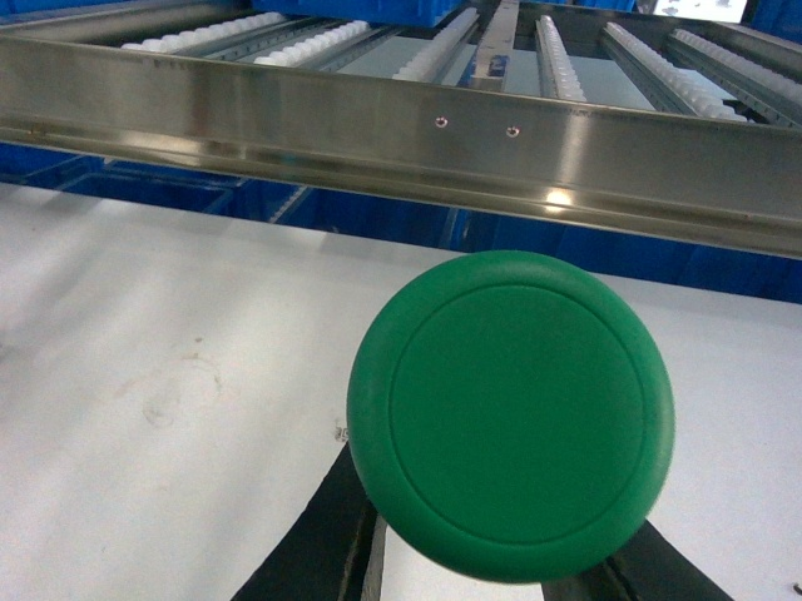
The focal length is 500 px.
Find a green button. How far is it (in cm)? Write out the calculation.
Position in the image: (511, 413)
Edges: (348, 425), (673, 409)
Size in the image = √((673 − 348)² + (425 − 409)²) = 325 px
True size ≈ 4.1 cm
Distance from the camera = focal length × true size / size in the image = 500 × 4.1 / 325 = 6.3 cm
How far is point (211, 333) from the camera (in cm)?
42.8
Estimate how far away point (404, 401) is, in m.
0.061
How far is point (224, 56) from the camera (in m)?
0.684
